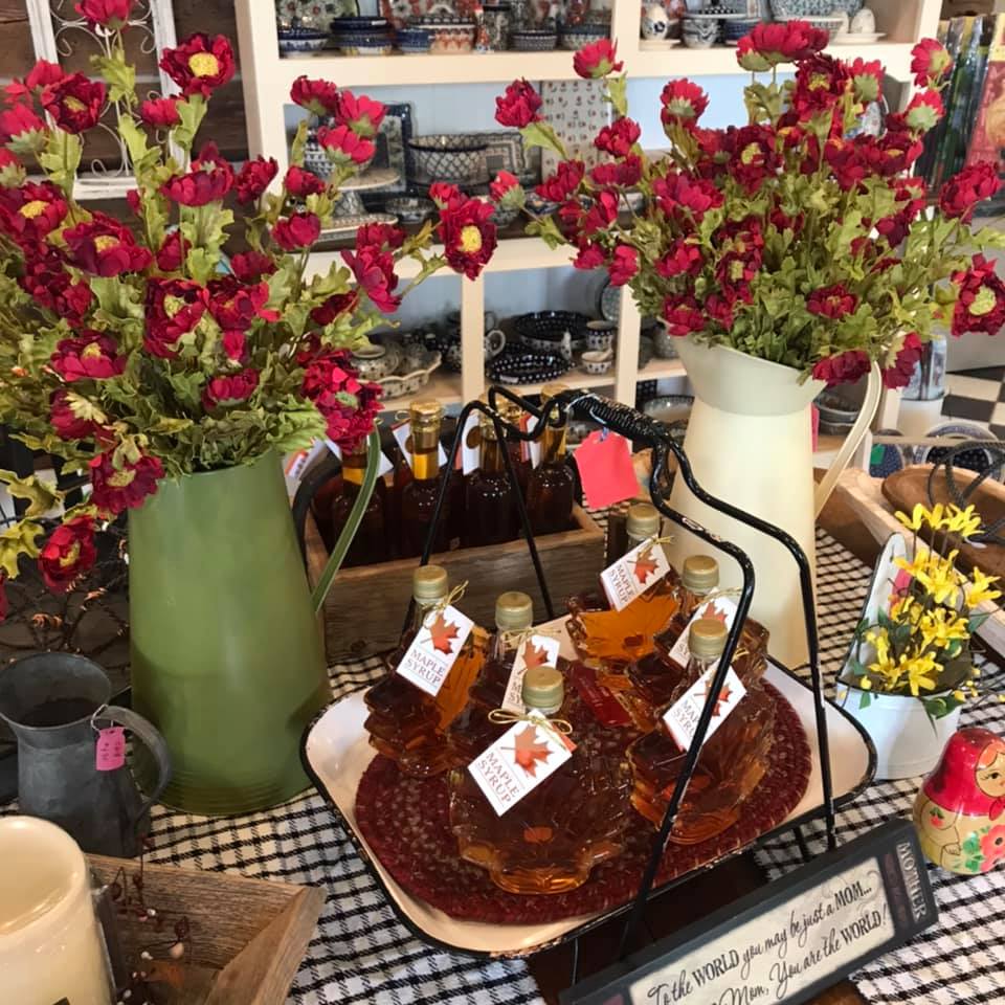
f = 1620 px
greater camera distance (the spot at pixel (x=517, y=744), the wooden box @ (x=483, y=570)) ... wooden box @ (x=483, y=570)
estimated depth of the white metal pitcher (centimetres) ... 127.8
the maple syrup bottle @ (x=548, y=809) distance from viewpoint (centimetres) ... 109.6
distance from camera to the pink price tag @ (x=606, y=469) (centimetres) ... 125.0
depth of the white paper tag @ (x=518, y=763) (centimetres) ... 105.7
